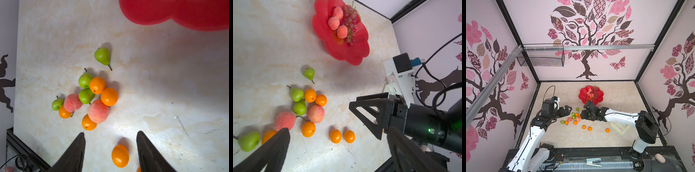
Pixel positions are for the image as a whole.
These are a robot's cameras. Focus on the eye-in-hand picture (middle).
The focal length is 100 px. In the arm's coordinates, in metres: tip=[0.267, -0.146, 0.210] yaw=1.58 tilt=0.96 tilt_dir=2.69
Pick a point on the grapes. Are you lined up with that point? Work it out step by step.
Grapes: at (349, 20)
Where the gripper would land if lowered straight down: (295, 124)
Offset right in the picture ≈ 0.152 m
Offset up in the picture ≈ 0.340 m
Picture right, in the arm's axes = (cos(yaw), sin(yaw)) = (cos(1.58), sin(1.58)) = (-0.009, 1.000)
Picture up, in the arm's axes = (-sin(yaw), cos(yaw)) = (-1.000, -0.009)
Move = offset right * picture right + offset up * picture up = 0.152 * (-0.009, 1.000) + 0.340 * (-1.000, -0.009) = (-0.341, 0.149) m
Target = tip + move = (0.267, -0.146) + (-0.341, 0.149) = (-0.074, 0.003) m
Length of the move = sqrt((-0.341)^2 + 0.149^2) = 0.372 m
Lined up (within 0.02 m)? 0.372 >= 0.02, so no
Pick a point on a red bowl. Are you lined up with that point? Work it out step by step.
Red bowl: at (324, 6)
Where the gripper would land if lowered straight down: (295, 124)
Offset right in the picture ≈ 0.045 m
Offset up in the picture ≈ 0.348 m
Picture right, in the arm's axes = (cos(yaw), sin(yaw)) = (cos(1.58), sin(1.58)) = (-0.009, 1.000)
Picture up, in the arm's axes = (-sin(yaw), cos(yaw)) = (-1.000, -0.009)
Move = offset right * picture right + offset up * picture up = 0.045 * (-0.009, 1.000) + 0.348 * (-1.000, -0.009) = (-0.348, 0.042) m
Target = tip + move = (0.267, -0.146) + (-0.348, 0.042) = (-0.081, -0.104) m
Length of the move = sqrt((-0.348)^2 + 0.042^2) = 0.351 m
Lined up (within 0.02 m)? 0.351 >= 0.02, so no
